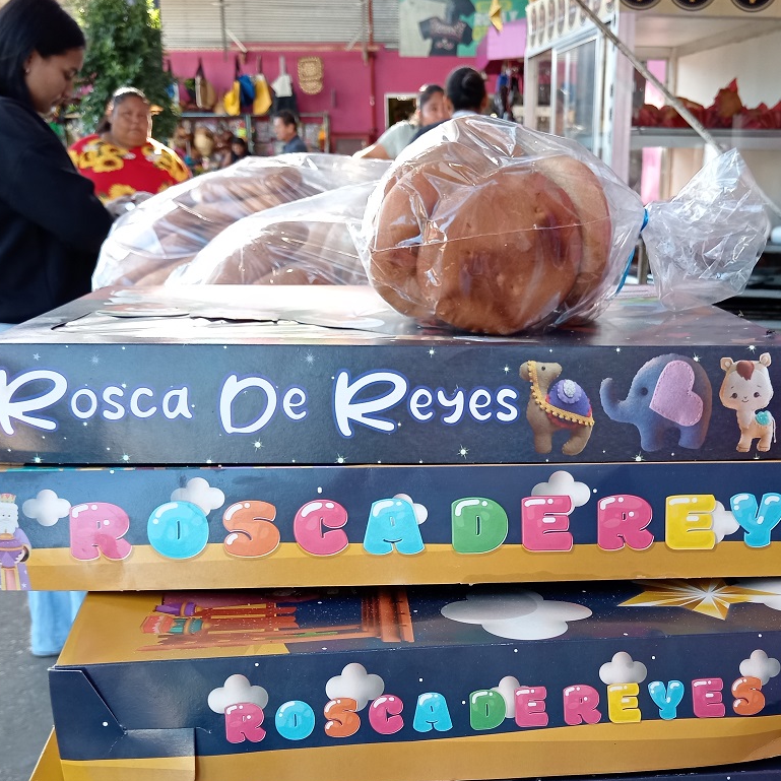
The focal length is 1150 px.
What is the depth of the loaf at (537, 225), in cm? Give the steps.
Edges: (367, 199), (760, 251)
Physical span ~ 27.3 cm
Span in pixels = sqrt((760 - 367)**2 + (251 - 199)**2) = 396 px
Depth = focal length * physical span / span in pixels = 1150 * 27.3 / 396 = 79.3 cm
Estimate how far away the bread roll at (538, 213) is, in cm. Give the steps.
Edges: (366, 207), (757, 259)
Physical span ~ 27.1 cm
Span in pixels = sqrt((757 - 366)**2 + (259 - 207)**2) = 394 px
Depth = focal length * physical span / span in pixels = 1150 * 27.1 / 394 = 79.1 cm
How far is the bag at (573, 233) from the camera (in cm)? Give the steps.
Edges: (366, 205), (758, 256)
Physical span ~ 27.2 cm
Span in pixels = sqrt((758 - 366)**2 + (256 - 205)**2) = 395 px
Depth = focal length * physical span / span in pixels = 1150 * 27.2 / 395 = 79.2 cm
